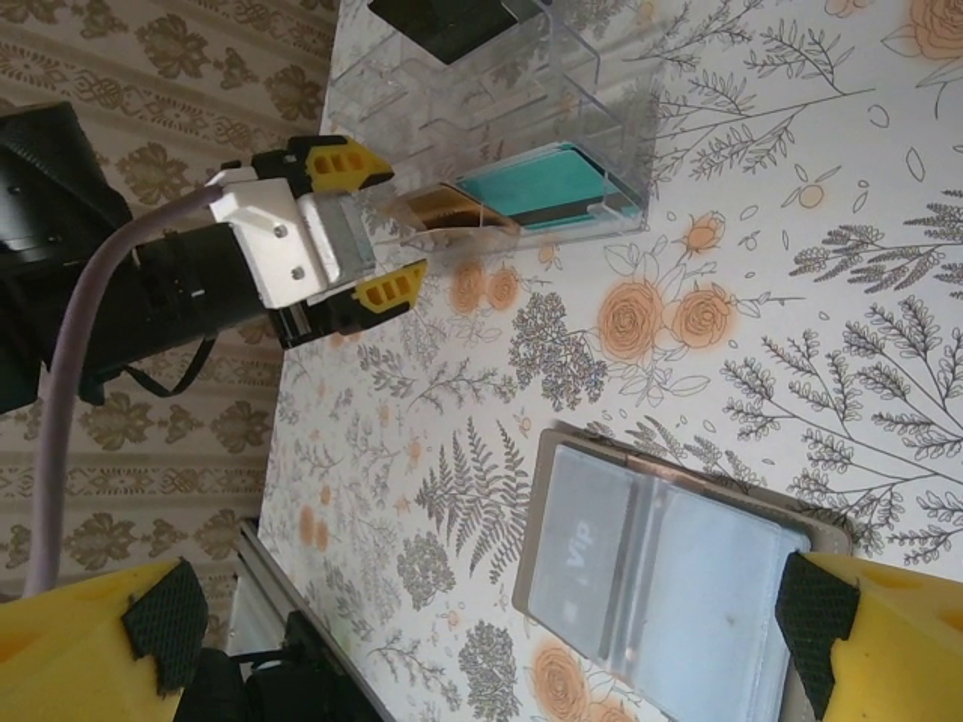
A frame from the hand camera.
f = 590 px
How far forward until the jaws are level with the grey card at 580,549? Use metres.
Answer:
0.157 m ahead.
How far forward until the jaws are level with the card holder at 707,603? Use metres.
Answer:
0.103 m ahead.
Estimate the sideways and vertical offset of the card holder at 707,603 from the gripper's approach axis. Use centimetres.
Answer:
Move the gripper 9.0 cm right and 11.8 cm down.
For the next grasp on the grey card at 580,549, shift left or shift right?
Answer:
Right, that's it.
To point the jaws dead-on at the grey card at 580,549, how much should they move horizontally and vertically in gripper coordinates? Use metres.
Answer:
Aligning the claw with the grey card at 580,549 in the gripper's own frame takes 0.047 m right and 0.139 m down.
